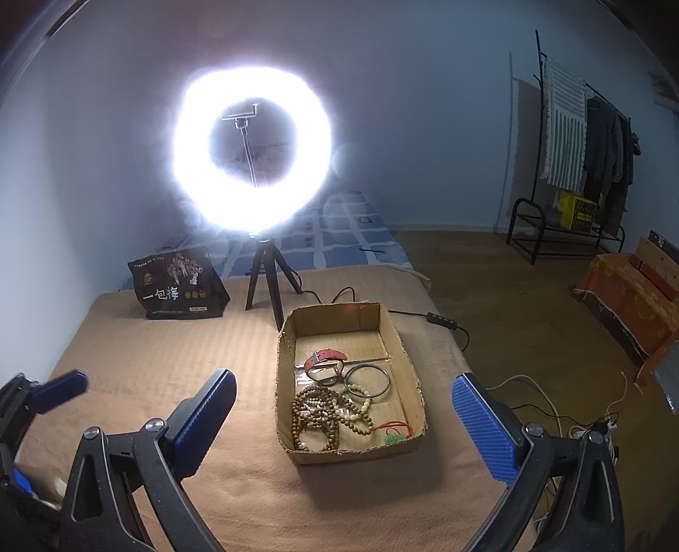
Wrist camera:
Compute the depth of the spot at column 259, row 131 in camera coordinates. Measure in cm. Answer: 125.1 centimetres
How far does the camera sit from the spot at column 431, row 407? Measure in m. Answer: 0.349 metres
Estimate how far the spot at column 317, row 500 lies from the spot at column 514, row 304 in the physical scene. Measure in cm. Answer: 123.9 centimetres
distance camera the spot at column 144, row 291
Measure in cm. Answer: 49.9 centimetres
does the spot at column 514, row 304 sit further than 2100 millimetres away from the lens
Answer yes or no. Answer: no
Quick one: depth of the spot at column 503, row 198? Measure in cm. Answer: 170.1 centimetres
